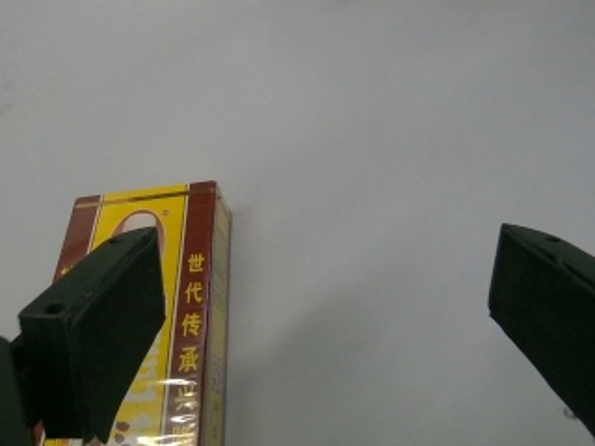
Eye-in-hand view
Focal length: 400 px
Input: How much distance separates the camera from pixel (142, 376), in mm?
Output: 119 millimetres.
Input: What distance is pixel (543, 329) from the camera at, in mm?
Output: 80 millimetres.
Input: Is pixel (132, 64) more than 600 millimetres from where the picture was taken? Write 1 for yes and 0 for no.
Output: 0
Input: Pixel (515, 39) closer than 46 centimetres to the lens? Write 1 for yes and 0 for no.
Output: 1
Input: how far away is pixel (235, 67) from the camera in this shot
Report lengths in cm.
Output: 22.4 centimetres.
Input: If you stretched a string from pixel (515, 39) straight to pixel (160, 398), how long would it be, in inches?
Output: 9.0 inches.
